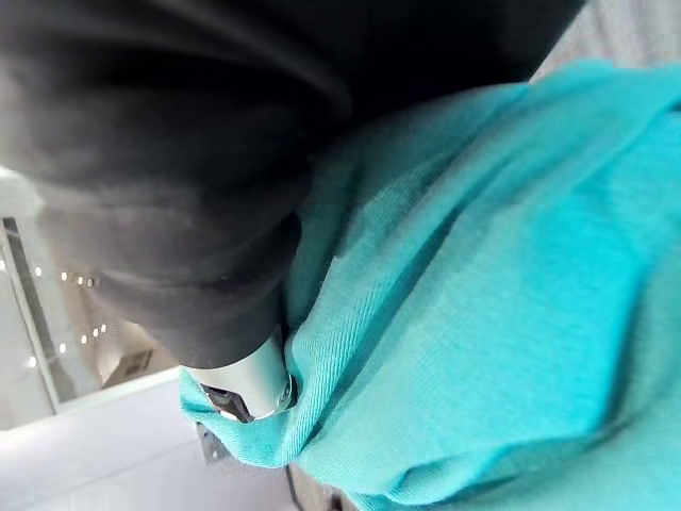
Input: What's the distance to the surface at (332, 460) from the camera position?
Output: 89 mm.
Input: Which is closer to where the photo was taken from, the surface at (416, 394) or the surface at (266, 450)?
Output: The surface at (416, 394).
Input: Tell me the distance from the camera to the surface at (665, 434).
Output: 60 mm.
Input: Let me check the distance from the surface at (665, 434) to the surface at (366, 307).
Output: 62 mm.
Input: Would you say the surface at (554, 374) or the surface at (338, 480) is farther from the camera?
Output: The surface at (338, 480).
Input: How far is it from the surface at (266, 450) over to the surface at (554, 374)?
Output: 82 mm.
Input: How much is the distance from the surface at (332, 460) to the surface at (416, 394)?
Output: 36 mm.
